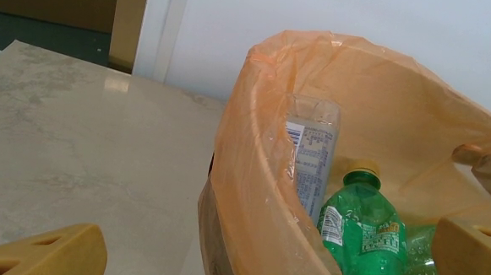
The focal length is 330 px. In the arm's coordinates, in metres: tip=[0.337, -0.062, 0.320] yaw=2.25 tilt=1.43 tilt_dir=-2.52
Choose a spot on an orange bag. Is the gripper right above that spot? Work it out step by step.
Orange bag: pixel (249, 193)
Spot straight below the gripper: below the picture
Offset right in the picture: about 0.000 m
Offset up in the picture: about 0.027 m
Picture right, in the arm's axes = (cos(yaw), sin(yaw)) = (cos(2.25), sin(2.25)) = (-0.628, 0.778)
Picture up, in the arm's axes = (-sin(yaw), cos(yaw)) = (-0.778, -0.628)
Move = offset right * picture right + offset up * picture up = 0.000 * (-0.628, 0.778) + 0.027 * (-0.778, -0.628) = (-0.021, -0.017) m
Target = tip + move = (0.337, -0.062) + (-0.021, -0.017) = (0.316, -0.079) m
Length of the move = sqrt((-0.021)^2 + (-0.017)^2) = 0.027 m
Lined up (within 0.02 m)? 0.027 >= 0.02, so no
